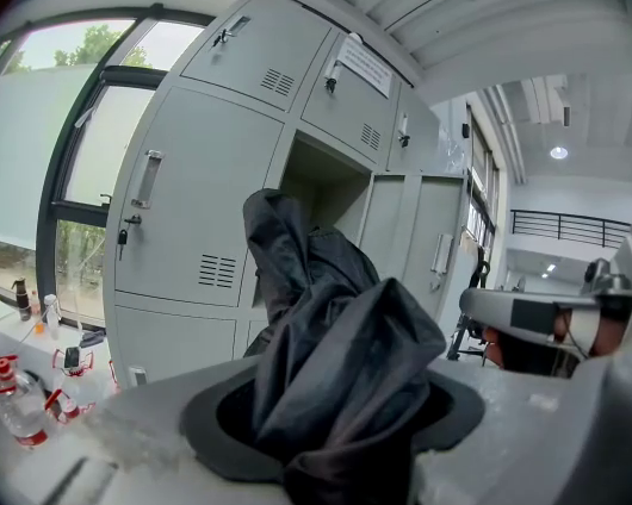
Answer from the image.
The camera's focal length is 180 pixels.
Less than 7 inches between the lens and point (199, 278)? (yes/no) No.
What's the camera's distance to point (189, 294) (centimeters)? 31.8 centimeters.
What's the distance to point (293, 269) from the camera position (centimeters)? 10.3 centimeters.
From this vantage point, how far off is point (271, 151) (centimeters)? 35.7 centimeters.
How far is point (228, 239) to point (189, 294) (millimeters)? 138 millimeters.
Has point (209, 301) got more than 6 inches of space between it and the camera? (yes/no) Yes.
